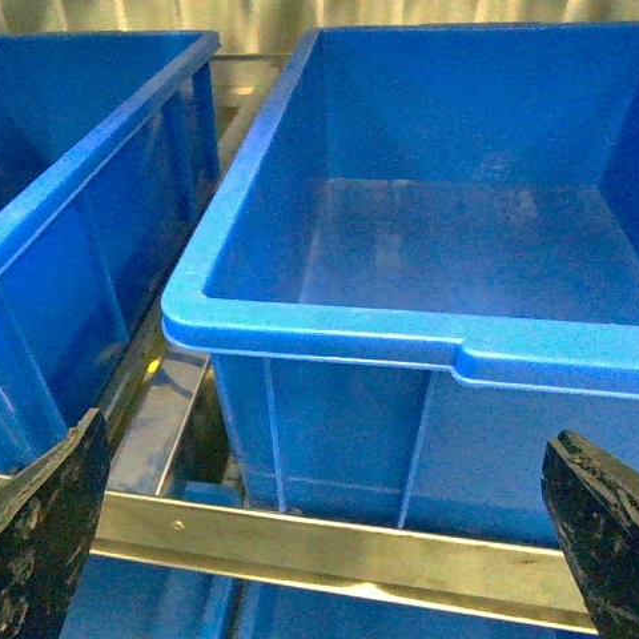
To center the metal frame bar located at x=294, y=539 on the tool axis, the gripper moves zero centimetres left and nineteen centimetres down.
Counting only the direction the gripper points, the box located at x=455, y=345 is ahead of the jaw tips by eight centimetres.
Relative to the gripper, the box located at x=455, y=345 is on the right.
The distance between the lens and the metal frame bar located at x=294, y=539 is thirty-one centimetres.
